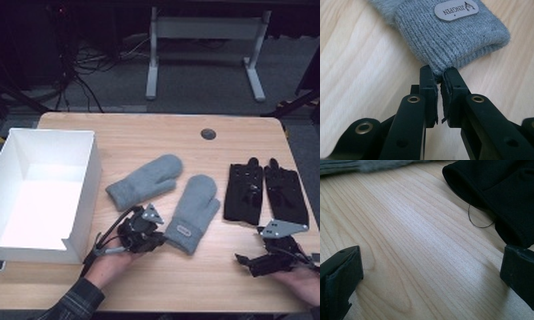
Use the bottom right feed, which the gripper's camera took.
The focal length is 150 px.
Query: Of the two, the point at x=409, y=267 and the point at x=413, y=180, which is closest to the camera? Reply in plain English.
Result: Should be the point at x=409, y=267.
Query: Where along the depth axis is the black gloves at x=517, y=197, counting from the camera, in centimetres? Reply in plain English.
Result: Looks like 12.1 cm.
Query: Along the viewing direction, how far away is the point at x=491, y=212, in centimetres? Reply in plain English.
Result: 12.6 cm, roughly.
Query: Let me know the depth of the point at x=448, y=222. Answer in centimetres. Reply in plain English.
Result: The depth is 11.9 cm.
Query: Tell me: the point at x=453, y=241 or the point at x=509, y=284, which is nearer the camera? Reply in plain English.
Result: The point at x=509, y=284, it seems.
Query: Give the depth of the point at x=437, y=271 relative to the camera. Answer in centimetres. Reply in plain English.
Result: 9.9 cm, roughly.
